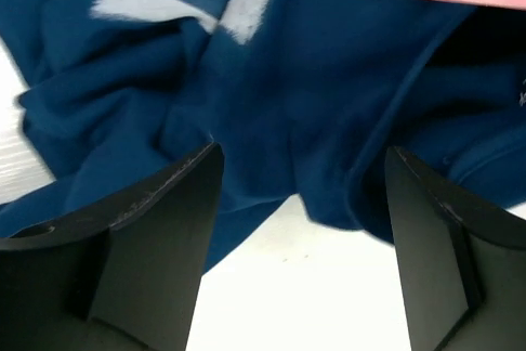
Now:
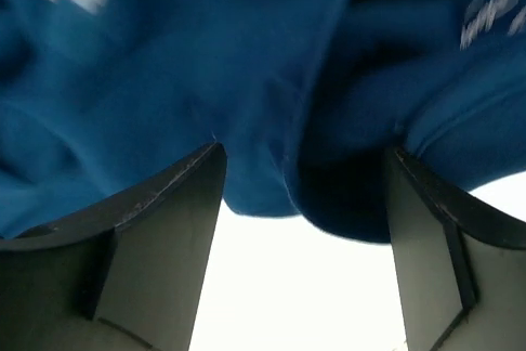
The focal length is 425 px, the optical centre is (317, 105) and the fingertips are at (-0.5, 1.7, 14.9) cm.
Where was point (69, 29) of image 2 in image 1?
[221, 56]
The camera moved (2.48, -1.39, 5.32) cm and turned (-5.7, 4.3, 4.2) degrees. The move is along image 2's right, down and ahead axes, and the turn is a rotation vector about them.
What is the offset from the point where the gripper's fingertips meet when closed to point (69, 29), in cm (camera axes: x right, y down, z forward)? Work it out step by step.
In image 1: (221, 56)
Lens distortion: small
Without the rotation = (221, 56) rotated by (5.7, -4.3, -4.2) degrees = (180, 20)
Shift in x = 180 - 69 = 111 px
Pixels from centre = 180 - 317 = -137 px
Depth = (focal length * move right - pixels from centre * move ahead) / shift = (425 * 2.48 - (-137) * 5.32) / 111 = (1054 - (-728.84)) / 111 = 1782.84 / 111 = 16.1 cm
Right of the camera = (x - centre x) * depth / focal length = (69 - 317) * 16.1 / 425 = -9.4 cm
Down from the camera = (y - centre y) * depth / focal length = (29 - 105) * 16.1 / 425 = -2.9 cm
From the fingertips = (right, down, depth) - fingertips = (-9.4, -2.9, 16.1) - (-0.5, 1.7, 14.9) = (-8.9, -4.6, 1.2) cm
Would the fingertips close on that exact spot? no
